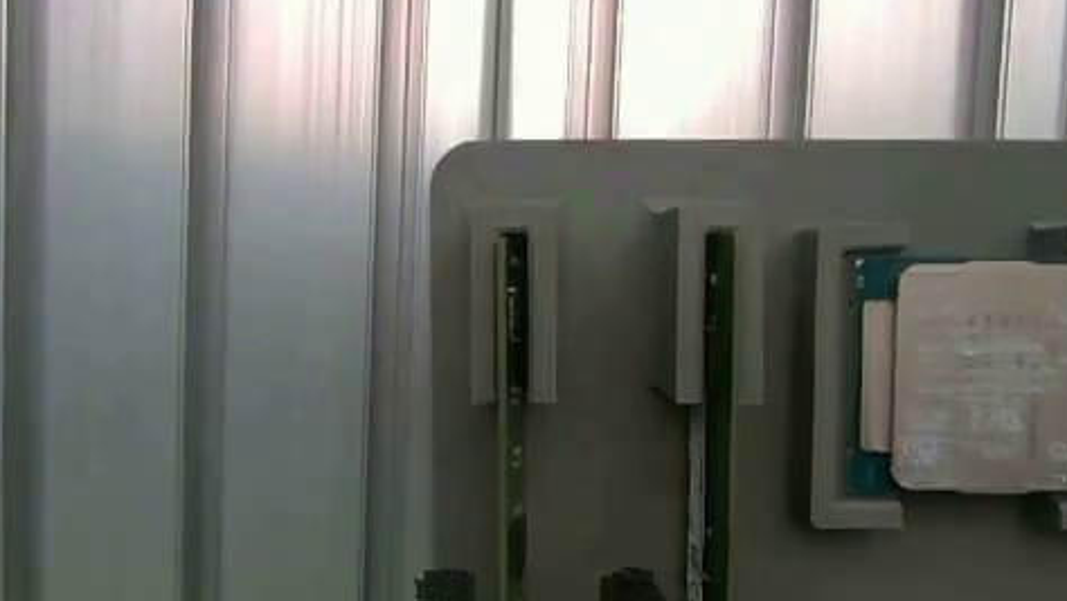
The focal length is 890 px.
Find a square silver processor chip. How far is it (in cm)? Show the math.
Location: (998, 338)
Endpoints: (993, 491), (1002, 262)
Apparent span = sqrt((1002 - 993)^2 + (491 - 262)^2) = 229 px
True span ≈ 4.3 cm
Depth = focal length * true span / apparent span = 890 * 4.3 / 229 = 16.7 cm
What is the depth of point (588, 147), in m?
0.18
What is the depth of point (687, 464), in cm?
17.7
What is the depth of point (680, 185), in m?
0.17
